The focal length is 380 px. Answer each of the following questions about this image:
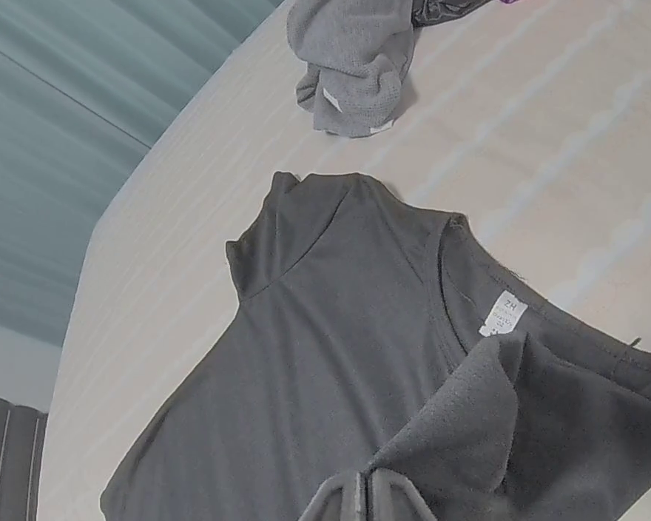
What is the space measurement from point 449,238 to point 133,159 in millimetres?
1713

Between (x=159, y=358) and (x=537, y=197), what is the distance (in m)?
0.511

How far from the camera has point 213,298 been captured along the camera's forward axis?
1.582 feet

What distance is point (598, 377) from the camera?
0.529ft

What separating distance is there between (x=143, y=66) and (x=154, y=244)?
3.428 ft

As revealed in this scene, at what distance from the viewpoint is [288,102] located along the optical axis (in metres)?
0.606

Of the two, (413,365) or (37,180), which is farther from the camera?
(37,180)

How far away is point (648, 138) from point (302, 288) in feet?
1.011

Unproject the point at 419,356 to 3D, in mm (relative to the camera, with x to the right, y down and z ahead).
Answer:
(64, 65, 251)

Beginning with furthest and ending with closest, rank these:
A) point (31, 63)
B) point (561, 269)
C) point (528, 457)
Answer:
1. point (31, 63)
2. point (561, 269)
3. point (528, 457)

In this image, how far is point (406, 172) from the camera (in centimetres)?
34.5

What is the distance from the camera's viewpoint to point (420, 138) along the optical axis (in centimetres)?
35.4

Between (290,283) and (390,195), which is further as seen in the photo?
(290,283)

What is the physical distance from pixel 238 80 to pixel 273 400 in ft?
2.717

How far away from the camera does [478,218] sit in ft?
0.891

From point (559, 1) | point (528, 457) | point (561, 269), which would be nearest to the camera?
point (528, 457)

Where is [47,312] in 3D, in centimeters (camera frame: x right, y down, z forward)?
(-174.4, 30.4, 210.5)

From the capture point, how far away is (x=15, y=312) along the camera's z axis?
2029mm

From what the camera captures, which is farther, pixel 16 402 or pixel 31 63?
pixel 16 402

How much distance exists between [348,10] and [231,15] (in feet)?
3.954

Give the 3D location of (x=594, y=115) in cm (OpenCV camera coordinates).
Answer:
(19.8, -11.1, 23.7)

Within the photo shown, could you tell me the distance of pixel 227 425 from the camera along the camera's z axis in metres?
0.355

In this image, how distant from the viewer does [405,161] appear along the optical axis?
0.353m
